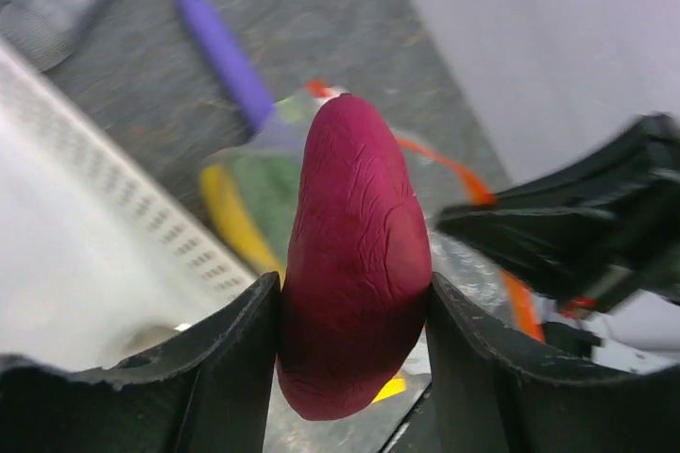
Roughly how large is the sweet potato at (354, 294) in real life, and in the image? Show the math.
True size: about 10.4 cm
Endpoints: (337, 418), (380, 116)
Size in the image = sqrt((380 - 337)^2 + (418 - 116)^2) = 305 px
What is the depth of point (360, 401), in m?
0.136
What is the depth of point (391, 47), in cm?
58.2
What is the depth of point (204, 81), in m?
0.412
